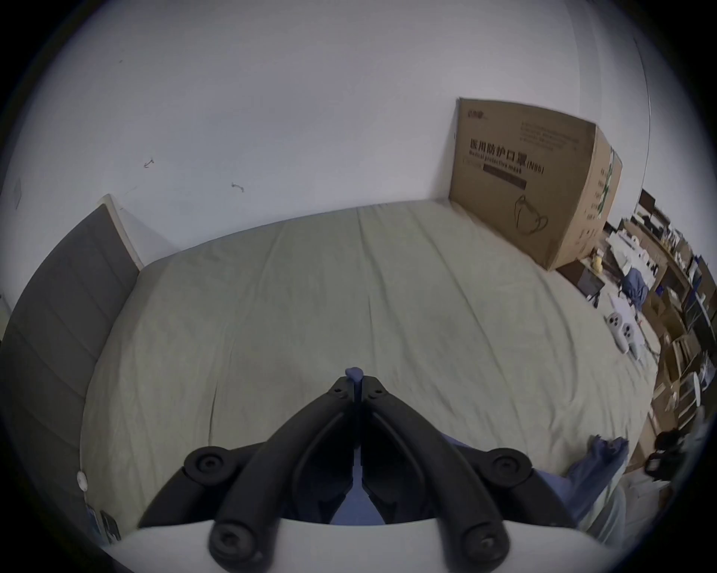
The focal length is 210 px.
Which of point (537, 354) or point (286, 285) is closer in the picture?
point (537, 354)

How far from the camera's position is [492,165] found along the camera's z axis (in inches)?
24.17

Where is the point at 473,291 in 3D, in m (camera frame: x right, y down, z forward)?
(0.265, 0.009, 0.447)

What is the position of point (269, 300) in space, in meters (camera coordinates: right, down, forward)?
(-0.200, 0.030, 0.446)

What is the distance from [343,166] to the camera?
716mm

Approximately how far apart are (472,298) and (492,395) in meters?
0.222

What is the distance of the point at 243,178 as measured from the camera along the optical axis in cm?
62.8

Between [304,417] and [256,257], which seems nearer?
[304,417]

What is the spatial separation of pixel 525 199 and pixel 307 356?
79.1cm

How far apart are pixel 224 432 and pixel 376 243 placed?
57.4 cm

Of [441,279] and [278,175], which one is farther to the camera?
[278,175]

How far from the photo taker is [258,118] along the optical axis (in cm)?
50.5

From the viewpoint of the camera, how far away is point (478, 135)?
2.022 feet

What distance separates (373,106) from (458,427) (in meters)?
0.924

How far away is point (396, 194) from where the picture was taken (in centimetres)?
85.6

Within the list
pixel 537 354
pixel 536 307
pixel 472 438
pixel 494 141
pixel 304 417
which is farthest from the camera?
pixel 494 141

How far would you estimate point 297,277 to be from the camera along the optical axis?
1.643 feet

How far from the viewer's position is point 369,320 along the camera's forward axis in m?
0.398

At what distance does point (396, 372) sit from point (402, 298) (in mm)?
165

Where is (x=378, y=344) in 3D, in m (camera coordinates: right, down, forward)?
(0.034, 0.100, 0.358)

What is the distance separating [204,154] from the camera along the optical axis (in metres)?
0.514

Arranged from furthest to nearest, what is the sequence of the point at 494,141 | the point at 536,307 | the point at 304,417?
1. the point at 494,141
2. the point at 536,307
3. the point at 304,417

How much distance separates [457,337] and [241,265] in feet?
1.901
